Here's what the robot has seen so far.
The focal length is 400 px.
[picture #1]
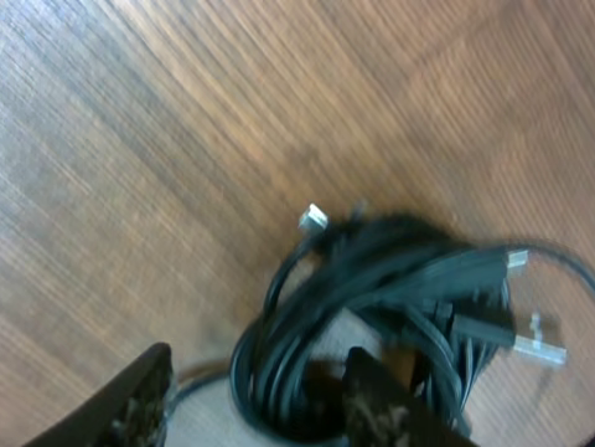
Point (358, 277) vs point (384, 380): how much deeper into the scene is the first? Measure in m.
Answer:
0.043 metres
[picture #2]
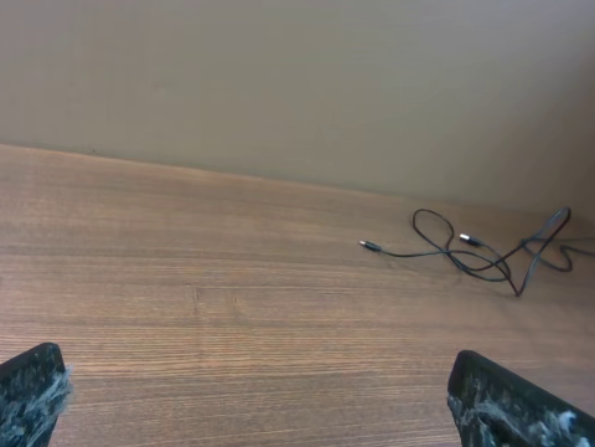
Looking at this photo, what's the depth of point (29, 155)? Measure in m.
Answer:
0.500 metres
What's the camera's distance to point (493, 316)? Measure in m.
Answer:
0.488 metres
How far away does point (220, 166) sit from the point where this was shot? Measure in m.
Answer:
0.633 metres
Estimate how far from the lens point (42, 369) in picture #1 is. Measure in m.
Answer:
0.125 metres
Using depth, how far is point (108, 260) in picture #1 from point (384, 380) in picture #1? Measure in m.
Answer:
0.090 metres
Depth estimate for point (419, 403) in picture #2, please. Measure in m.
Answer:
0.339 metres
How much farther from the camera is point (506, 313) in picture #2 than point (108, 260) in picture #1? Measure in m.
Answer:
0.380 metres
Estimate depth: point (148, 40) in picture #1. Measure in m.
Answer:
0.110 metres
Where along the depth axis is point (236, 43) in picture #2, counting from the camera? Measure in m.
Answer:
0.546 metres
